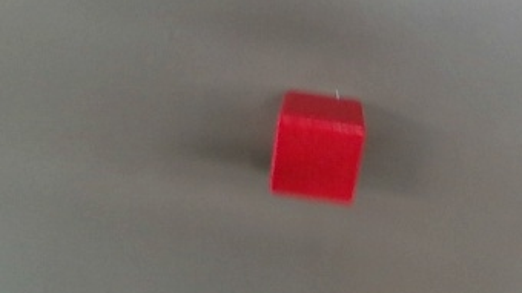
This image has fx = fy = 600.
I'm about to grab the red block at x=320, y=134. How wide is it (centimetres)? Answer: 4.9cm
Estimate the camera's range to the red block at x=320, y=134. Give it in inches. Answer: About 13.0in from the camera.
